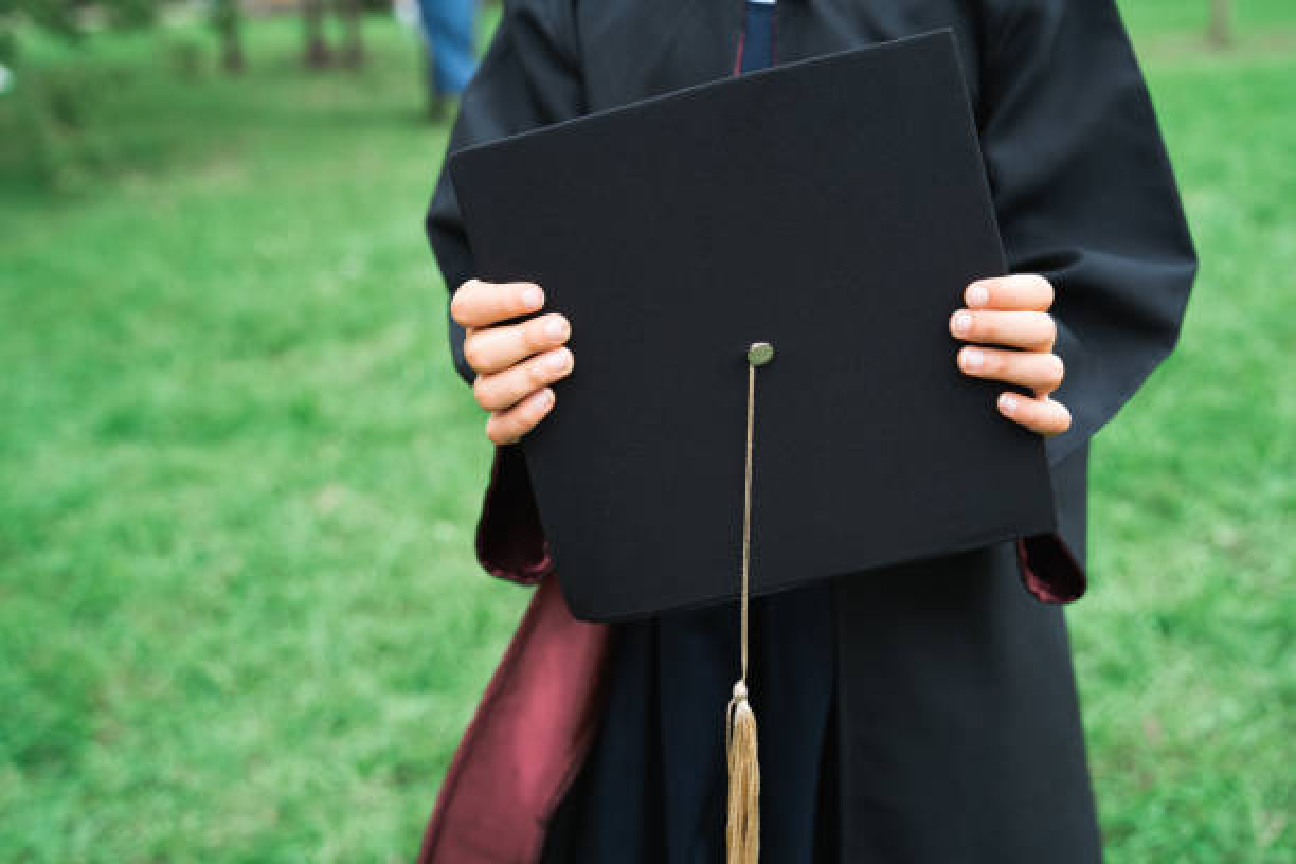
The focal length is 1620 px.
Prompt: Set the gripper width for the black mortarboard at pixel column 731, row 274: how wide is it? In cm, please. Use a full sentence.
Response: From the image, the width of the black mortarboard at pixel column 731, row 274 is estimated at 22.0 cm.

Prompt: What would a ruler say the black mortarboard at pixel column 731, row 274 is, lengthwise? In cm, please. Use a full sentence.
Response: The overall length of the black mortarboard at pixel column 731, row 274 works out to 36.0 cm.

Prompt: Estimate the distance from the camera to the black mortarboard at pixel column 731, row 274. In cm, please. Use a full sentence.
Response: The estimated depth of the black mortarboard at pixel column 731, row 274 from the camera is 73.8 cm.

